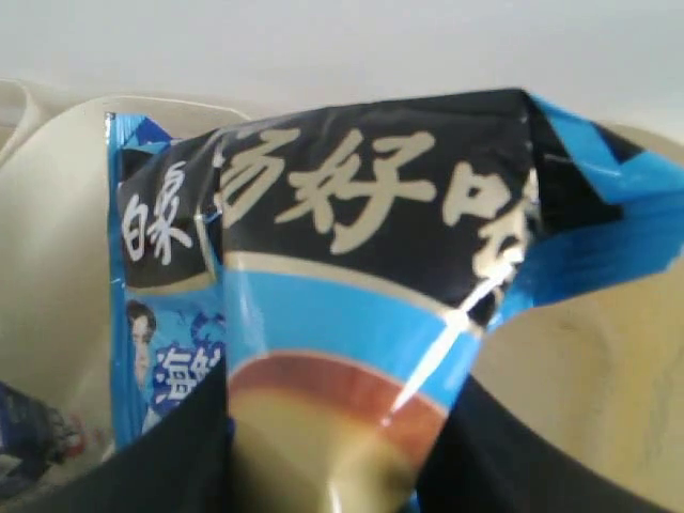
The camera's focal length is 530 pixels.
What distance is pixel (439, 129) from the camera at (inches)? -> roughly 3.1 in
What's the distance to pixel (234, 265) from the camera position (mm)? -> roughly 77 mm
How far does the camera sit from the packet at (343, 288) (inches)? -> roughly 2.7 in
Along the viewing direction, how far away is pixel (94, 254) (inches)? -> roughly 14.5 in
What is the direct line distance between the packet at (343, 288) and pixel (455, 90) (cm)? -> roughly 19.6 cm
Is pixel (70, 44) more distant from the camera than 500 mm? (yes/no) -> no
